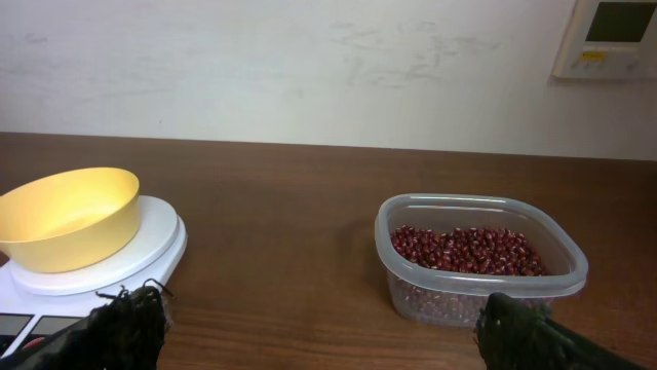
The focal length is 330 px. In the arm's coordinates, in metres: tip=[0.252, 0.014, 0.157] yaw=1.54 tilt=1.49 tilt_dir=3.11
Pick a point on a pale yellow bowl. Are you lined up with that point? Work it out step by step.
Pale yellow bowl: at (69, 214)
Where the gripper would land if lowered vertically: below the picture
Gap right in the picture ≈ -0.266 m
Gap up in the picture ≈ 0.212 m
Picture right, in the arm's axes = (cos(yaw), sin(yaw)) = (cos(1.54), sin(1.54)) = (0.031, 1.000)
Picture up, in the arm's axes = (-sin(yaw), cos(yaw)) = (-1.000, 0.031)
Move = gap right × picture right + gap up × picture up = -0.266 × (0.031, 1.000) + 0.212 × (-1.000, 0.031) = (-0.220, -0.259) m
Goal = tip + move = (0.252, 0.014) + (-0.220, -0.259) = (0.032, -0.245) m
Length of the move = √((-0.220)² + (-0.259)²) = 0.340 m
Lined up (within 0.02 m)? 0.340 ≥ 0.02, so no
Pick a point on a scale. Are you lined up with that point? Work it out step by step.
Scale: at (46, 299)
Where the gripper would land if lowered vertically: below the picture
Gap right in the picture ≈ -0.232 m
Gap up in the picture ≈ 0.123 m
Picture right, in the arm's axes = (cos(yaw), sin(yaw)) = (cos(1.54), sin(1.54)) = (0.031, 1.000)
Picture up, in the arm's axes = (-sin(yaw), cos(yaw)) = (-1.000, 0.031)
Move = gap right × picture right + gap up × picture up = -0.232 × (0.031, 1.000) + 0.123 × (-1.000, 0.031) = (-0.130, -0.228) m
Goal = tip + move = (0.252, 0.014) + (-0.130, -0.228) = (0.122, -0.214) m
Length of the move = √((-0.130)² + (-0.228)²) = 0.262 m
Lined up (within 0.02 m)? 0.262 ≥ 0.02, so no
